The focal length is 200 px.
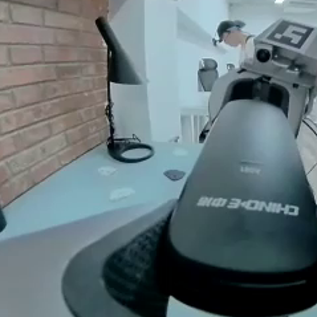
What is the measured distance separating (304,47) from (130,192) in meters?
0.545

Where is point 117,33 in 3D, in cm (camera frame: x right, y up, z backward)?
(-22.0, 53.6, -83.6)

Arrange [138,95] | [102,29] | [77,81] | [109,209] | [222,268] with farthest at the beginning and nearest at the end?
[138,95]
[77,81]
[102,29]
[109,209]
[222,268]

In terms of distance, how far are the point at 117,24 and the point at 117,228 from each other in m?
0.967

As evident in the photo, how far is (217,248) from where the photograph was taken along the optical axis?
7.8 cm

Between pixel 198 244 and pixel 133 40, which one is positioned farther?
pixel 133 40

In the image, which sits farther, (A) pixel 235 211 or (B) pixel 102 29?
(B) pixel 102 29

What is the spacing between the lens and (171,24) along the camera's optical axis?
0.999 meters

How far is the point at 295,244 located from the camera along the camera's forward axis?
68 millimetres

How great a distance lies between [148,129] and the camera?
0.977 m

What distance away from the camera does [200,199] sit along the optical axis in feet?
0.319

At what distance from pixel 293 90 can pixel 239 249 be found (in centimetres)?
18.5

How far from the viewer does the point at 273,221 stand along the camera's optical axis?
77mm

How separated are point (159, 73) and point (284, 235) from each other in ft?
3.295

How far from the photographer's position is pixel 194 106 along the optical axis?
1.560m

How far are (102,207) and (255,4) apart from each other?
5812 millimetres

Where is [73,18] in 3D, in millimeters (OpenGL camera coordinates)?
(-352, 475, -662)

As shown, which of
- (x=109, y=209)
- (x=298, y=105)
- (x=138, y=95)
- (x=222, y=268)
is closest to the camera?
(x=222, y=268)

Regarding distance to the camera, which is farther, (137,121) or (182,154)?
(137,121)

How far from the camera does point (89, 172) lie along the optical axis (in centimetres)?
72.5

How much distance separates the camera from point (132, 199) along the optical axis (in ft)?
1.872

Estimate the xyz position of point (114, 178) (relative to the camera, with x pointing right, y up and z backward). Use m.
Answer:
(-0.136, -0.063, -0.679)

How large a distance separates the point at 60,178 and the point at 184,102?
4.082 ft
